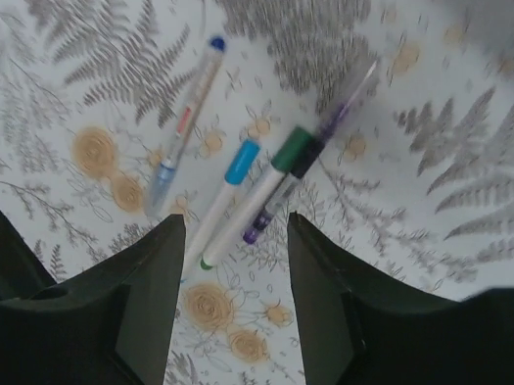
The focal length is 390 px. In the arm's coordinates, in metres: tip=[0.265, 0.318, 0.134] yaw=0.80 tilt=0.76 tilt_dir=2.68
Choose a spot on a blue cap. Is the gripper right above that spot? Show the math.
Blue cap: pixel (237, 170)
Going straight down, the gripper lands at: (285, 176)
Error right in the picture ≈ -0.032 m
Error up in the picture ≈ 0.004 m
Picture right, in the arm's axes = (cos(yaw), sin(yaw)) = (cos(0.80), sin(0.80)) = (0.697, 0.717)
Picture up, in the arm's axes = (-sin(yaw), cos(yaw)) = (-0.717, 0.697)
Move = error right × picture right + error up × picture up = -0.032 × (0.697, 0.717) + 0.004 × (-0.717, 0.697) = (-0.025, -0.020) m
Goal = tip + move = (0.265, 0.318) + (-0.025, -0.020) = (0.240, 0.298) m
Length of the move = √((-0.025)² + (-0.020)²) = 0.032 m
Lined up (within 0.02 m)? 0.032 ≥ 0.02, so no
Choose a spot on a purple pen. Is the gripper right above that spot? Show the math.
Purple pen: pixel (361, 79)
Going straight down, the gripper lands at: (285, 176)
Error right in the picture ≈ 0.045 m
Error up in the picture ≈ 0.062 m
Picture right, in the arm's axes = (cos(yaw), sin(yaw)) = (cos(0.80), sin(0.80)) = (0.697, 0.717)
Picture up, in the arm's axes = (-sin(yaw), cos(yaw)) = (-0.717, 0.697)
Move = error right × picture right + error up × picture up = 0.045 × (0.697, 0.717) + 0.062 × (-0.717, 0.697) = (-0.013, 0.075) m
Goal = tip + move = (0.265, 0.318) + (-0.013, 0.075) = (0.252, 0.393) m
Length of the move = √((-0.013)² + 0.075²) = 0.076 m
Lined up (within 0.02 m)? 0.076 ≥ 0.02, so no
